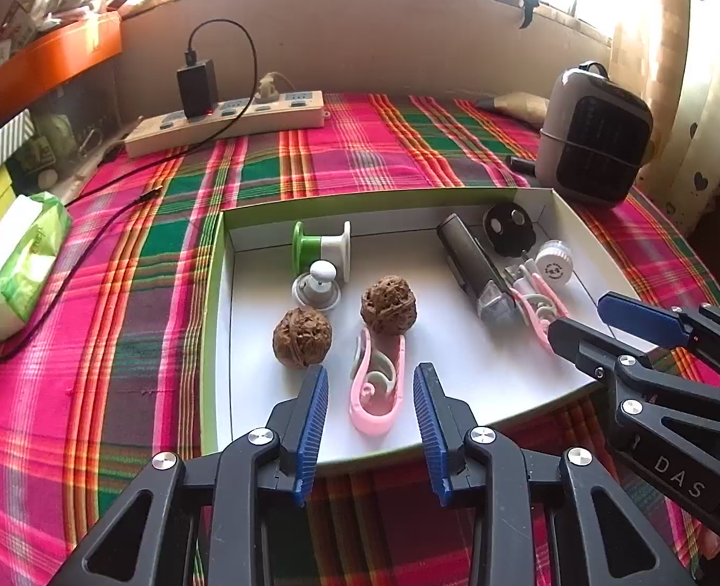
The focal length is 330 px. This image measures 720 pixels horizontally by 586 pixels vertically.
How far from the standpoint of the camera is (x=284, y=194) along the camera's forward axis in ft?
0.803

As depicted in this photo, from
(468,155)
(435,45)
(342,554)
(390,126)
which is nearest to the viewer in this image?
(342,554)

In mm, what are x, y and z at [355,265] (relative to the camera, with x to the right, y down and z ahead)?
(-3, -17, 199)

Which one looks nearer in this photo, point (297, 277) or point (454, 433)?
point (454, 433)

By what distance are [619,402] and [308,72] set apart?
0.537m

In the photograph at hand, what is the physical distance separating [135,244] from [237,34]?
38.2cm

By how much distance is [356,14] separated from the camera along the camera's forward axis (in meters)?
0.359

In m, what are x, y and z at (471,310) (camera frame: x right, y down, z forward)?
(0.064, 0.010, 0.181)

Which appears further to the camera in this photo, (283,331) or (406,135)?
(406,135)

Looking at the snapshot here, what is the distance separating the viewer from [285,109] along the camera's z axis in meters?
0.317

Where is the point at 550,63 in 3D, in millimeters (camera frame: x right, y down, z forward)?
(342, -416, 407)

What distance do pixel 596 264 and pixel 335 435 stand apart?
198mm

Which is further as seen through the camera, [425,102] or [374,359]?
[425,102]

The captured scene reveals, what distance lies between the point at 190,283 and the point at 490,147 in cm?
34.3

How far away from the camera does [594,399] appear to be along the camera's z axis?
146 mm

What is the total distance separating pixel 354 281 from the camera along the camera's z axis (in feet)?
0.627

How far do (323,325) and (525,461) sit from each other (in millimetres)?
103

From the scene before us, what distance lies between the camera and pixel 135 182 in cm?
27.1

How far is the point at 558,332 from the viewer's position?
0.129 meters

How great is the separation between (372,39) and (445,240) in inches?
16.15

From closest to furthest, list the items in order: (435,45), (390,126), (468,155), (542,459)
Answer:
1. (542,459)
2. (468,155)
3. (390,126)
4. (435,45)

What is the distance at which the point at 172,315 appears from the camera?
17.3cm

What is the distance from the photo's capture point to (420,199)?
20.2 cm
